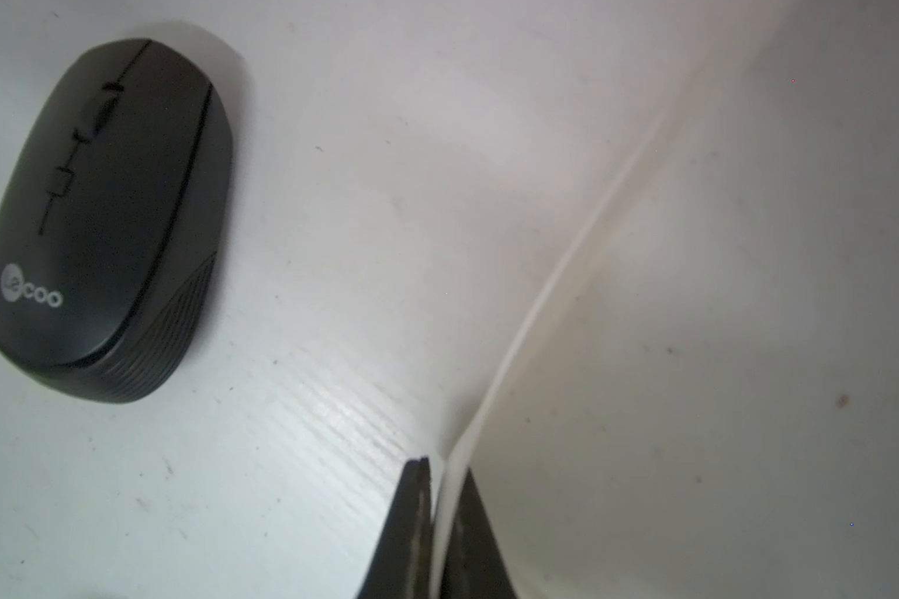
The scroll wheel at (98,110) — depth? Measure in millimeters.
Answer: Roughly 99 mm.
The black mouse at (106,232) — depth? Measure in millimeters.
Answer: Roughly 95 mm.
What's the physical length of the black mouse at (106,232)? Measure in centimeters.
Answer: That's around 8.7 cm.
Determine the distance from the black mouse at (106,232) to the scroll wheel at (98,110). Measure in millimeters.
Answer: The distance is about 30 mm.
